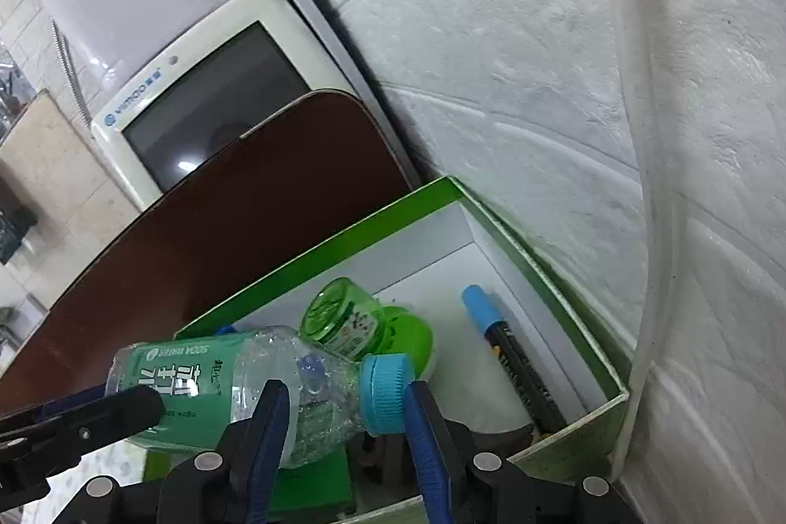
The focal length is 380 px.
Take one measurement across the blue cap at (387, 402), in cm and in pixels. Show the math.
Real size ≈ 2.7 cm
Endpoints: (385, 354), (389, 434)
Size in pixels = √((389 - 385)² + (434 - 354)²) = 80 px
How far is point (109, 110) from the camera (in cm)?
26.7
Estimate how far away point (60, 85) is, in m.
0.551
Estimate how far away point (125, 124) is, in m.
0.275
